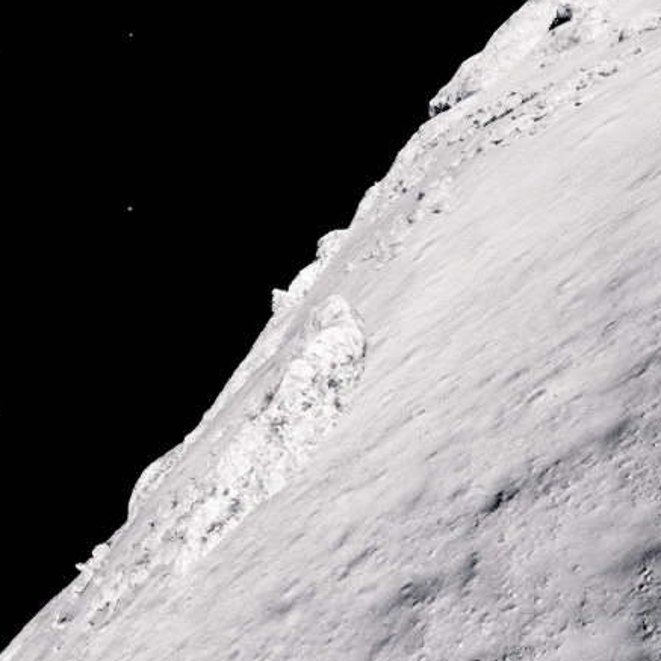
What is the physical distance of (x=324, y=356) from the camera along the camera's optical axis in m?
18.3

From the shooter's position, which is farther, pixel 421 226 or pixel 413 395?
pixel 421 226

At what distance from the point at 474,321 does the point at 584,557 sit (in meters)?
11.1

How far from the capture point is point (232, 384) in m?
34.2

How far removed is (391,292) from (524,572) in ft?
61.5

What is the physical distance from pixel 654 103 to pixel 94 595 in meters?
32.3

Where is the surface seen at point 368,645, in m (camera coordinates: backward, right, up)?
(-7.75, 0.63, -5.33)

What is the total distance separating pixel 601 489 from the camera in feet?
23.9

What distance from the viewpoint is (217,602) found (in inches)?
512

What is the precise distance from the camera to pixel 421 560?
344 inches

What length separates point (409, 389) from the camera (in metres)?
16.0

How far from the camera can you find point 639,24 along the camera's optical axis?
129ft

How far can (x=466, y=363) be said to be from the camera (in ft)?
48.1

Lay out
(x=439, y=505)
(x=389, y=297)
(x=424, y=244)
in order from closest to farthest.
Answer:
(x=439, y=505) < (x=389, y=297) < (x=424, y=244)

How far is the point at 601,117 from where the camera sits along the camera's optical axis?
25519 mm

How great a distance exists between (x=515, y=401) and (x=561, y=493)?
11.7 ft

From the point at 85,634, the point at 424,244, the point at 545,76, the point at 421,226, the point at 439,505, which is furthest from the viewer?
the point at 545,76

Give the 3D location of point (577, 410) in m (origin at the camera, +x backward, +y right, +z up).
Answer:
(-9.42, 4.52, -1.56)

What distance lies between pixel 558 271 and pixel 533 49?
69.7 m

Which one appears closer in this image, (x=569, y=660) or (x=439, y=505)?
(x=569, y=660)

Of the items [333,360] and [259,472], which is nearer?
[259,472]

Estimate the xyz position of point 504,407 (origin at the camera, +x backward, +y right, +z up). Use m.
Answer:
(-11.25, 3.85, -1.81)

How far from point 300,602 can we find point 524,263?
13.5 m
